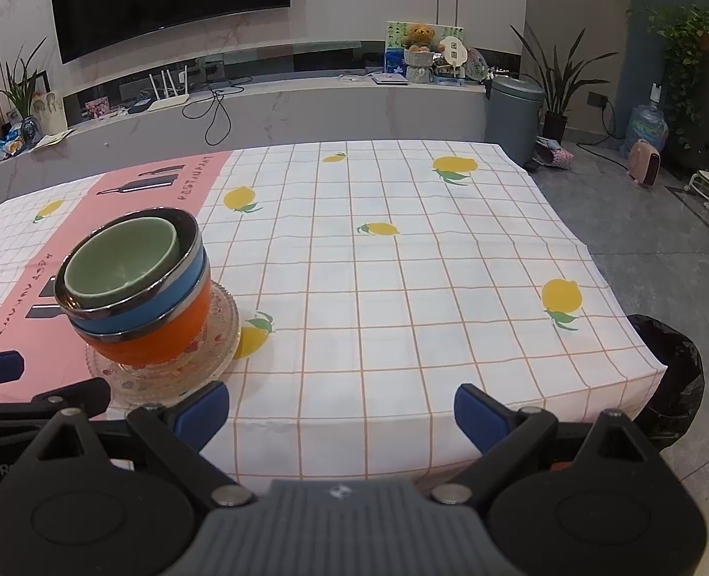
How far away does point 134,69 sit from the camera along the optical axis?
1419 millimetres

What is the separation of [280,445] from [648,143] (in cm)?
224.0

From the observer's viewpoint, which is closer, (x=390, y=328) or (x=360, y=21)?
(x=390, y=328)

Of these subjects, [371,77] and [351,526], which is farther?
[371,77]

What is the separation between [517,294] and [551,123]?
1658 mm

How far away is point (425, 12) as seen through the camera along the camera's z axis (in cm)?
140.7

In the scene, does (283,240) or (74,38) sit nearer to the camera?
(283,240)

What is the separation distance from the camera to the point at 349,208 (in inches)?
19.37

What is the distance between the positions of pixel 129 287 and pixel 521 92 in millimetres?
1554

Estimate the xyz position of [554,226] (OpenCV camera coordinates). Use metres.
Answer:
(0.286, -0.089, 0.479)

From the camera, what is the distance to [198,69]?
1485 mm

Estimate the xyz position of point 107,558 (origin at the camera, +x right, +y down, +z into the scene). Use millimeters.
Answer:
(-34, 38, 34)

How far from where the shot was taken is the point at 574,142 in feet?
6.203

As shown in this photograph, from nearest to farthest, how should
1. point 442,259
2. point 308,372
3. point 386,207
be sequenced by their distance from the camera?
point 308,372, point 442,259, point 386,207

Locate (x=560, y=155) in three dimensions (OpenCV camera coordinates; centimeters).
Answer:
(96.7, -62.5, 150.2)

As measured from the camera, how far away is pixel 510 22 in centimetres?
142.0

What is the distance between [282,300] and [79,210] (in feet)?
1.553

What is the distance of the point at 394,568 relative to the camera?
3.9 cm

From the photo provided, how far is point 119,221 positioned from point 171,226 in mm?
68

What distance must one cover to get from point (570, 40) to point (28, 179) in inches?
119.74

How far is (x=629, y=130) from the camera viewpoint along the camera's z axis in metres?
1.708

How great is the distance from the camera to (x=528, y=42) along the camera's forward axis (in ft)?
4.803

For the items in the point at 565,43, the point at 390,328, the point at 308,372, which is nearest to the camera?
the point at 308,372
